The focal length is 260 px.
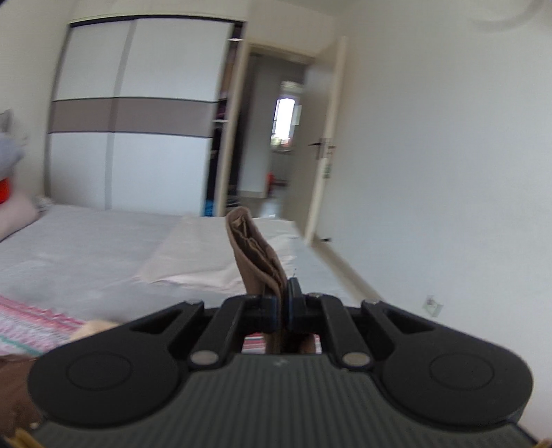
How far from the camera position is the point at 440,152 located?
1.013 m

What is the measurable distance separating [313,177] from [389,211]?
0.830 metres

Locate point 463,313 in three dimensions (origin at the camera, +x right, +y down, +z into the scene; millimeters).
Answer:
(829, 397, 872)

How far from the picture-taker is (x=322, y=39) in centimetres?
209.3

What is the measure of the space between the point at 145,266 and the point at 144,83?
5.246 feet

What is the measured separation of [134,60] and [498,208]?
246.9 centimetres

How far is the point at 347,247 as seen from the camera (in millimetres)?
1736

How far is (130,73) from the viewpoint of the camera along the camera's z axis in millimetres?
1545

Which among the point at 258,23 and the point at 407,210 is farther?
the point at 258,23

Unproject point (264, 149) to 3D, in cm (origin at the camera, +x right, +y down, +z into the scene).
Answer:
(-16.9, -105.1, 355.4)

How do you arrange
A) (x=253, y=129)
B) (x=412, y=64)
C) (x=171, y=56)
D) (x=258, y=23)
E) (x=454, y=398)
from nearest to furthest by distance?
(x=454, y=398) < (x=412, y=64) < (x=171, y=56) < (x=258, y=23) < (x=253, y=129)

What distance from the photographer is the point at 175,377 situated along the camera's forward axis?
0.157ft

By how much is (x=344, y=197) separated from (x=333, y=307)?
1768 millimetres

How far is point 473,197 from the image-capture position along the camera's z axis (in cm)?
85.6

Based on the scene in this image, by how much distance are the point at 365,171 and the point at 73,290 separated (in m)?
1.614

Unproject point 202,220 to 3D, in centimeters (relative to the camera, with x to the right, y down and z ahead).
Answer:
(-37.5, -2.0, 128.8)

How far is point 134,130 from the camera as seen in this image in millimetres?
1702

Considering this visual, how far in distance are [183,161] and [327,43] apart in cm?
184.1

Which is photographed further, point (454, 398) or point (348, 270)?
point (348, 270)

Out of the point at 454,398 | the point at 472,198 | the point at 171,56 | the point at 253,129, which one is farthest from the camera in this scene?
the point at 253,129

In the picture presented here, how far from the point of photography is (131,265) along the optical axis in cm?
77.1

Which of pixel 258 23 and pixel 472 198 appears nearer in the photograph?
pixel 472 198

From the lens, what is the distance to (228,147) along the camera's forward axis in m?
1.977
